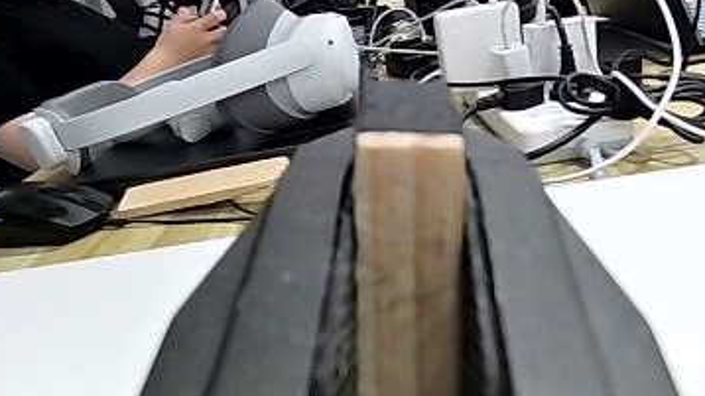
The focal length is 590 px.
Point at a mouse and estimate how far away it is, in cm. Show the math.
Pixel: (36, 211)
Opposite edges: (37, 184), (37, 245)
Span in the image = 245 − 184 = 61 px
Actual span ≈ 4.6 cm
Depth = focal length × actual span ÷ span in the image = 590 × 4.6 ÷ 61 = 44.5 cm
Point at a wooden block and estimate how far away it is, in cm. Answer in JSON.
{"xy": [215, 186], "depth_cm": 42.5}
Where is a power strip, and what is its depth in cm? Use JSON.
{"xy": [526, 131], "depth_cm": 43.6}
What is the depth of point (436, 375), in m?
0.08
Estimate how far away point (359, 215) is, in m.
0.07
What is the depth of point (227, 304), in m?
0.06
